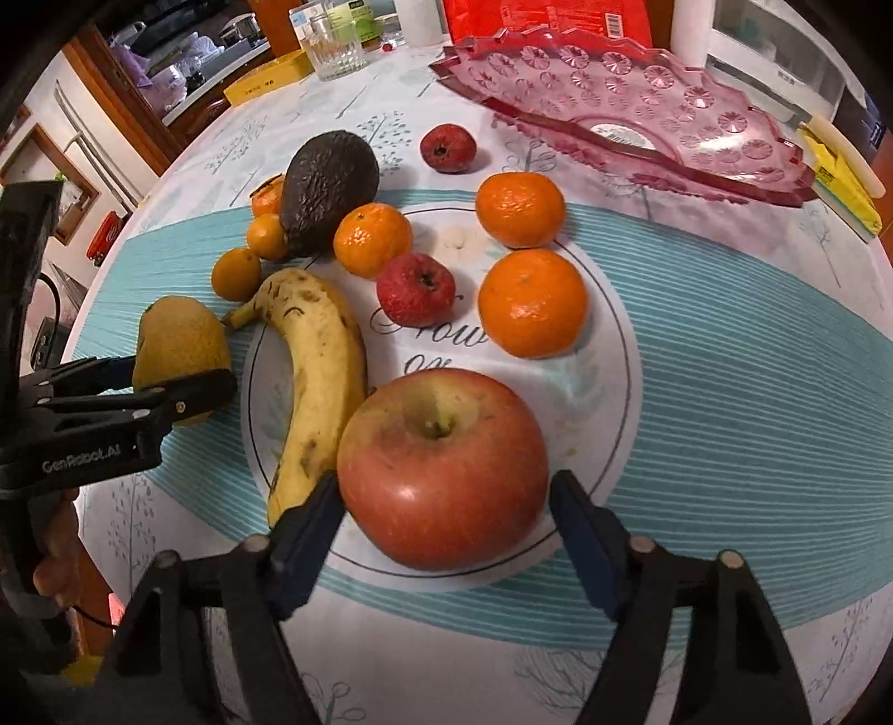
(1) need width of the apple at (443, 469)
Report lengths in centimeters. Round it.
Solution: About 6 cm.
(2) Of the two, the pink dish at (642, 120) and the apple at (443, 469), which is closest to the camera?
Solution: The apple is the nearer one.
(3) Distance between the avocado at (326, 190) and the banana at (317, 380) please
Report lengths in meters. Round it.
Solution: My estimate is 0.10 m.
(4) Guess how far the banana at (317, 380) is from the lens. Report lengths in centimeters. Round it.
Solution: 13 cm.
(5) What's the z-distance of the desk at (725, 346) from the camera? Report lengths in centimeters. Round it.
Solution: The depth is 13 cm.
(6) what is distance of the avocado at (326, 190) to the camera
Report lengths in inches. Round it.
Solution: Estimated at 6 in.
